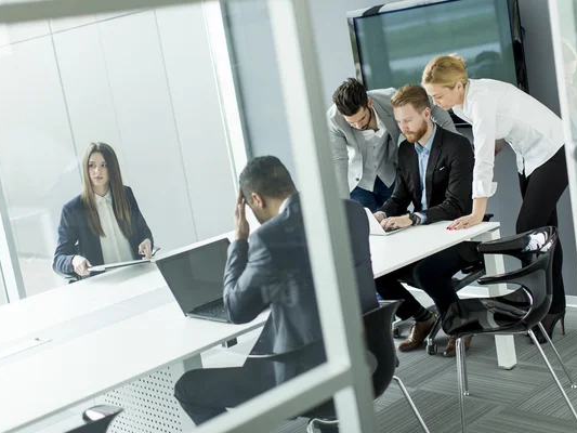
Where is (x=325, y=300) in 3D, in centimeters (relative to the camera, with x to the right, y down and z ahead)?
(7, 16, 156)

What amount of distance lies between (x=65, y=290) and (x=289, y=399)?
472 mm

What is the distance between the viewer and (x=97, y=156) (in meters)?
1.47

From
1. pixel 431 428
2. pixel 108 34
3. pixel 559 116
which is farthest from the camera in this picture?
pixel 559 116

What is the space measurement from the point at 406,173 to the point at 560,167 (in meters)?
0.83

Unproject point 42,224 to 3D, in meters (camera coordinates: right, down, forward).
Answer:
(-0.44, 0.01, 1.43)

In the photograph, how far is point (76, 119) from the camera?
1.45m

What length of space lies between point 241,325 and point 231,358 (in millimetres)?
78

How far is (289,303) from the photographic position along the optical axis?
1.58 meters

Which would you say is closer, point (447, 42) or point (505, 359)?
point (505, 359)

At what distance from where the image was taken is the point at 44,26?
1340 millimetres

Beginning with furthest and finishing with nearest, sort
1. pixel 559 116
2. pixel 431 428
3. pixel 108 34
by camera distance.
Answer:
pixel 559 116
pixel 431 428
pixel 108 34

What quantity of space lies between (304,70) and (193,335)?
0.56m

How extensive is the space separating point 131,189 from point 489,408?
8.47 feet

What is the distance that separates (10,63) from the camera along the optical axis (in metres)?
1.35

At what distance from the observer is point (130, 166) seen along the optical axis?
4.97 feet

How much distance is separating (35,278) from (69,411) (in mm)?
247

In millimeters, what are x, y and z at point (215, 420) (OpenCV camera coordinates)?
(-133, 375, 1467)

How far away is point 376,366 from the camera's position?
270cm

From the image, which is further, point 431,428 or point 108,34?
point 431,428

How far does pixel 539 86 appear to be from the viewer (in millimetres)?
4647

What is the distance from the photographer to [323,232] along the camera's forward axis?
155 cm
